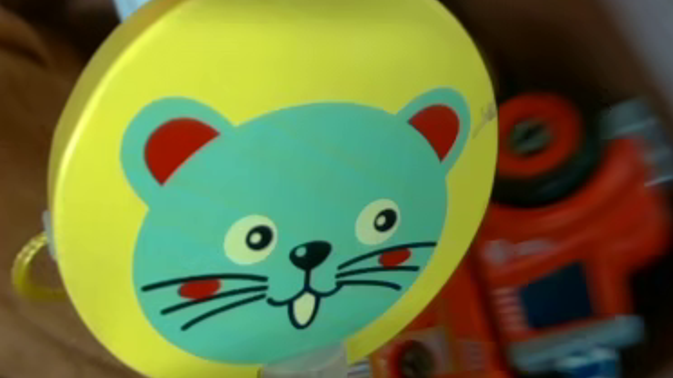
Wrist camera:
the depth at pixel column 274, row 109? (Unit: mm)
62
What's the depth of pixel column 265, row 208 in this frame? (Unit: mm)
66
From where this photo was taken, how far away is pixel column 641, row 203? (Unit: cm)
14.5
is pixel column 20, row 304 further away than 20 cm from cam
No.
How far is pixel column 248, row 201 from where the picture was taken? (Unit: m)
0.065
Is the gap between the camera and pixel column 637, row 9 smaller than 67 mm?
No.
